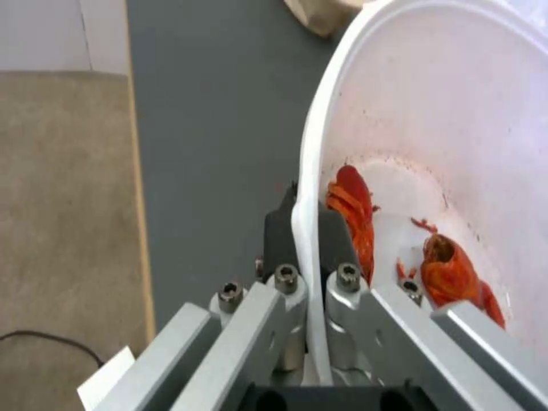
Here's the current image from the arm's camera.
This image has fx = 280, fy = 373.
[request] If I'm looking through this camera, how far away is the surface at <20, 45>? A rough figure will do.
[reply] Approximately 106 centimeters.
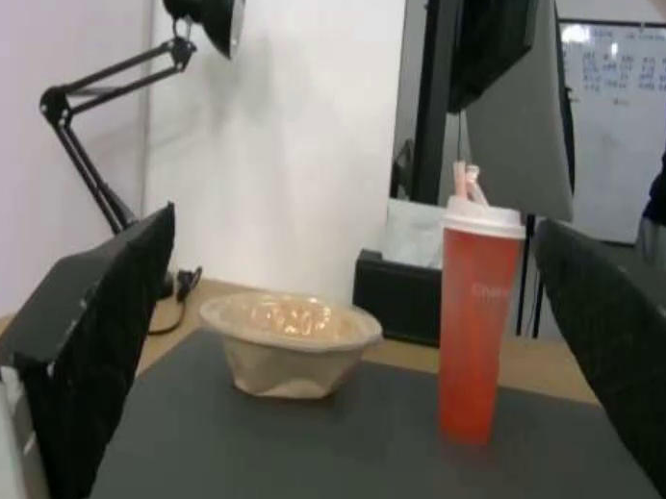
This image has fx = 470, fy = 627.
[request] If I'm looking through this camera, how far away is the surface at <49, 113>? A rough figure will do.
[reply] Approximately 80 centimeters.
